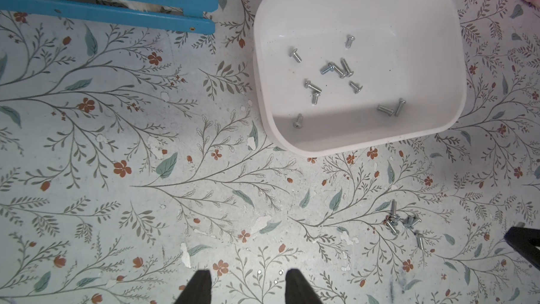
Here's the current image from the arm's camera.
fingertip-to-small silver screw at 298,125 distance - 20.5 centimetres.
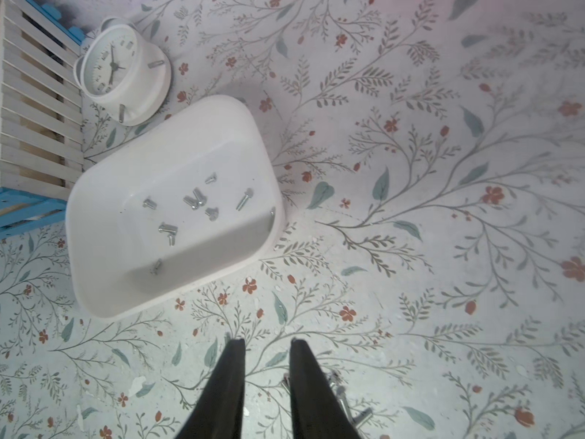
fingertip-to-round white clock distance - 36.4 centimetres.
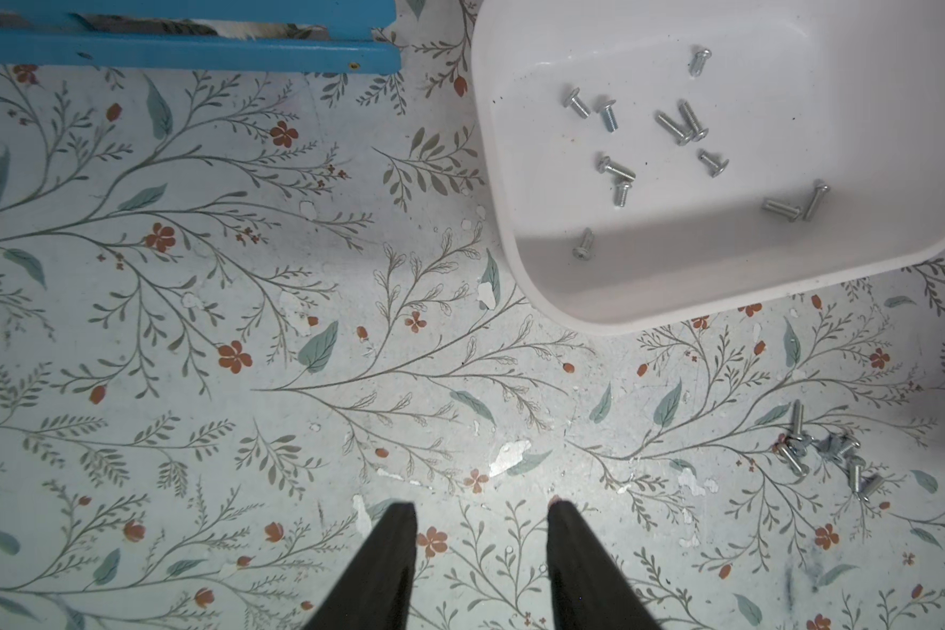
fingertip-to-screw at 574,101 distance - 21.7 centimetres.
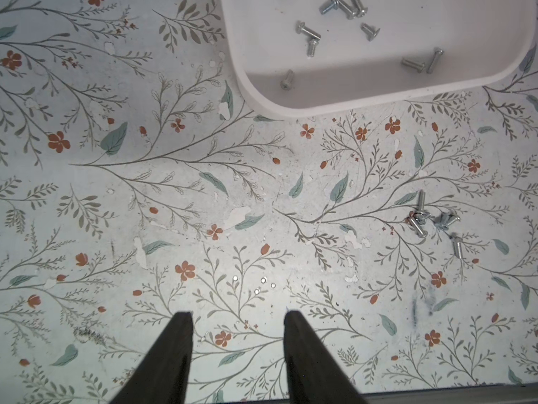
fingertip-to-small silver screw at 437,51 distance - 31.0 centimetres.
